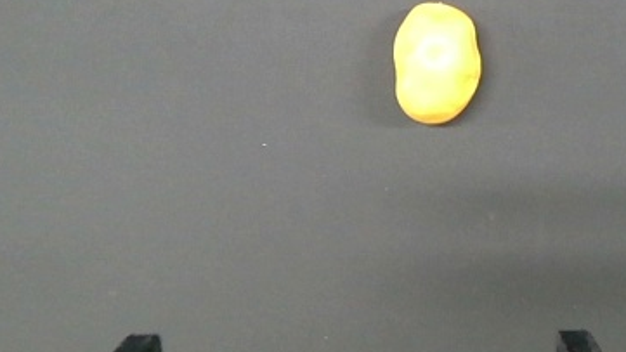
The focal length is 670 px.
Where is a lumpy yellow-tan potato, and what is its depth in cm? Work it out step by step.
Pixel: (439, 66)
Opposite edges: (437, 2), (437, 123)
Apparent size = 123 - 2 = 121 px
True size ≈ 9.4 cm
Distance = focal length × true size / apparent size = 670 × 9.4 / 121 = 52.0 cm
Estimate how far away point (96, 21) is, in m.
0.556
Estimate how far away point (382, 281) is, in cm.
59.2
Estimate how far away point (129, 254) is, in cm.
59.3
